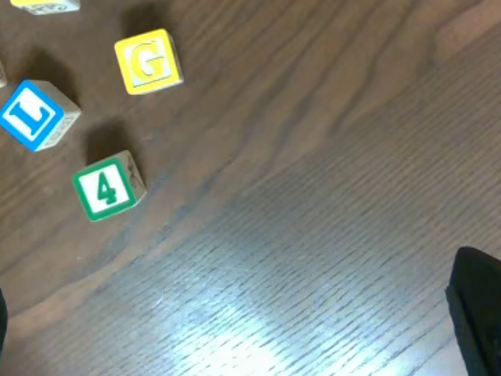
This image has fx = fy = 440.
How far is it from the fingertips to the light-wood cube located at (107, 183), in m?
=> Looks like 0.167 m.
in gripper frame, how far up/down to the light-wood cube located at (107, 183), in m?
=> It's 0.056 m down in the gripper's frame.
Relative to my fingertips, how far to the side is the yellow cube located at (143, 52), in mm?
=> About 40 mm left.
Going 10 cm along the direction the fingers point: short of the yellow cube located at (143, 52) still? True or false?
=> True
